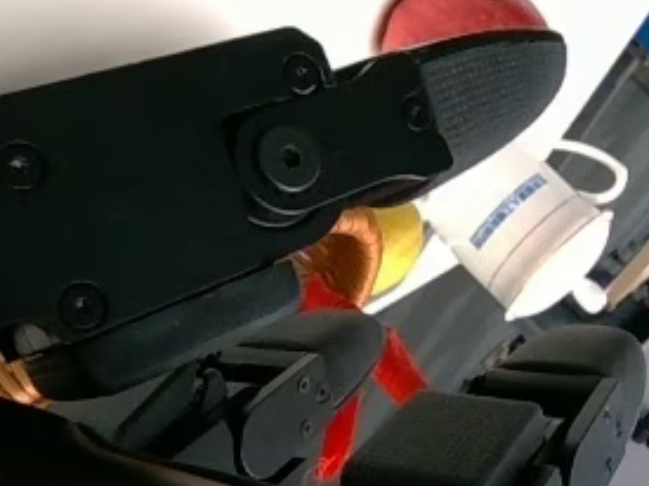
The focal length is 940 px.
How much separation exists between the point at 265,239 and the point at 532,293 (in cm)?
48.8

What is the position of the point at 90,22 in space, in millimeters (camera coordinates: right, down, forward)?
(-67, -64, 288)

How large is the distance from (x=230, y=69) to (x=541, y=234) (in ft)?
1.556

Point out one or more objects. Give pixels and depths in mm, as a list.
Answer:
- apple (461,1): 405 mm

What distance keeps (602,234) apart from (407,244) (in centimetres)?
13.8

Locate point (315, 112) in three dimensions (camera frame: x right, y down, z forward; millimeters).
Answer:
(-1, -12, 87)

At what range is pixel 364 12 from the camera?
15.54 inches

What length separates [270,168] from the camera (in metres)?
0.083

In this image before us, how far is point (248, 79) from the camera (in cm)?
8.5

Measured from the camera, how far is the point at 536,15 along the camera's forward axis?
0.422 m

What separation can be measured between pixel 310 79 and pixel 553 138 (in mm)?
593

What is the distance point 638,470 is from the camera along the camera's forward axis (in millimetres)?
1703

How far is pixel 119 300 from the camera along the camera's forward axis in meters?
0.079

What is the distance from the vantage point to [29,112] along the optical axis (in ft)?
0.253

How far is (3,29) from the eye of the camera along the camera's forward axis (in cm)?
26.7

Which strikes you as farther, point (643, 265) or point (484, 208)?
point (643, 265)
